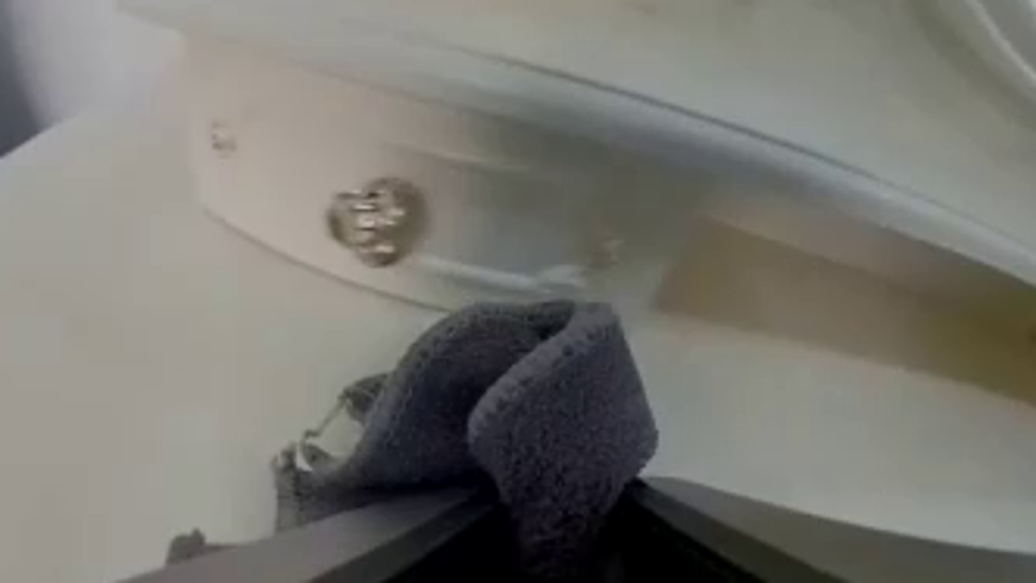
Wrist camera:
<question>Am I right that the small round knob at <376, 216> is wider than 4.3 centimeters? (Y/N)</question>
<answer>N</answer>
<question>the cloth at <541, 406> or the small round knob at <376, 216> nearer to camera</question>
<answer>I'd say the cloth.</answer>
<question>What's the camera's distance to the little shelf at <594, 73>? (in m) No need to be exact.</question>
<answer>I'd say 0.10 meters.</answer>
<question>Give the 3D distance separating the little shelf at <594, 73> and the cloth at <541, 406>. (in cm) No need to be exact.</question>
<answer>My estimate is 7 centimeters.</answer>
